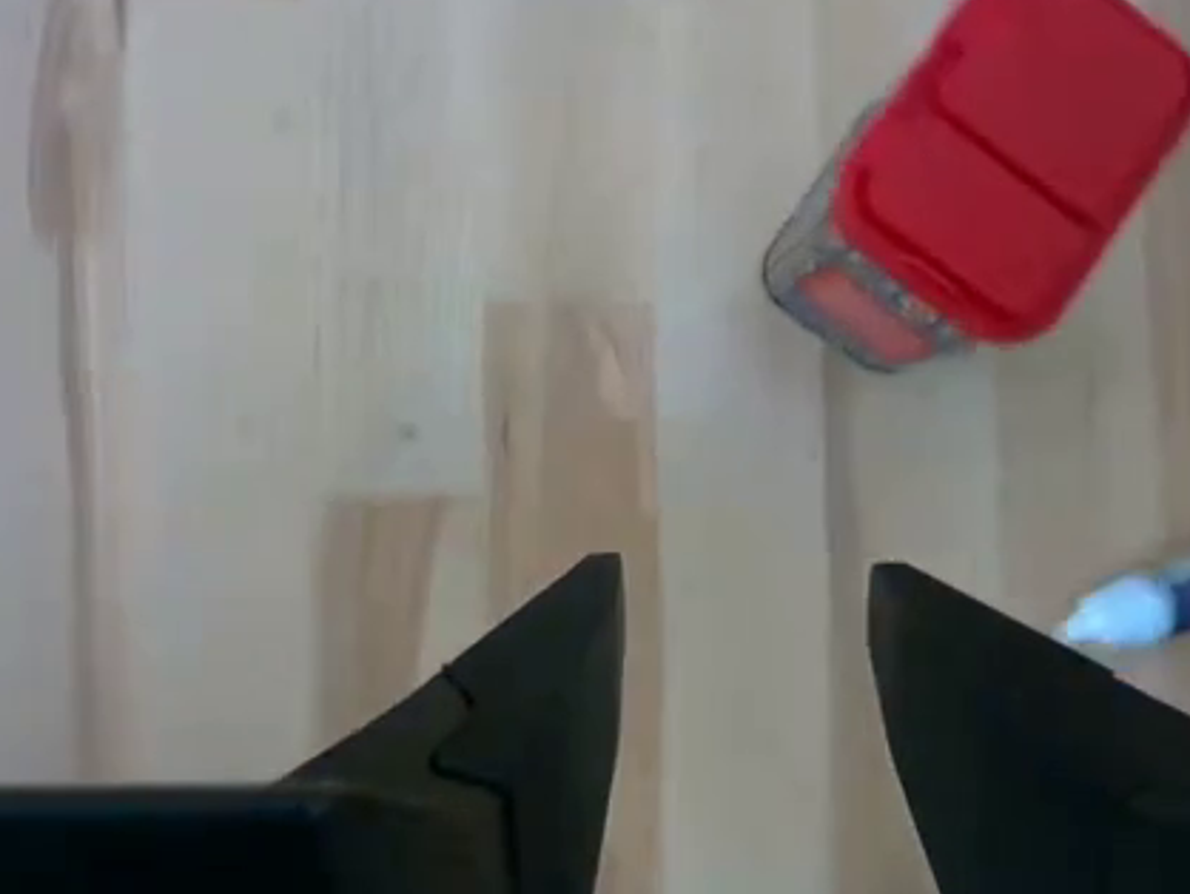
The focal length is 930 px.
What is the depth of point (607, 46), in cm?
23.7
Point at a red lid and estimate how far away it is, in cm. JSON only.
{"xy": [1009, 155], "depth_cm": 16.2}
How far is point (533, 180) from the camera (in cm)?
23.5
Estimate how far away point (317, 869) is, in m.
0.036
